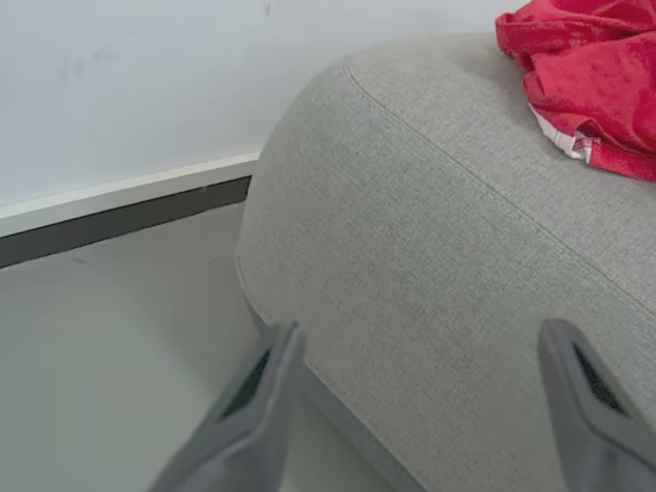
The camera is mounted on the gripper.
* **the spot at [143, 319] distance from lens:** 24.7 in.
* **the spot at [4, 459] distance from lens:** 19.1 in.
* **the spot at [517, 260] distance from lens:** 13.4 in.
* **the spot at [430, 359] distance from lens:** 15.1 in.
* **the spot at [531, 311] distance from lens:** 13.0 in.
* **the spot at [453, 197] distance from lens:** 14.5 in.
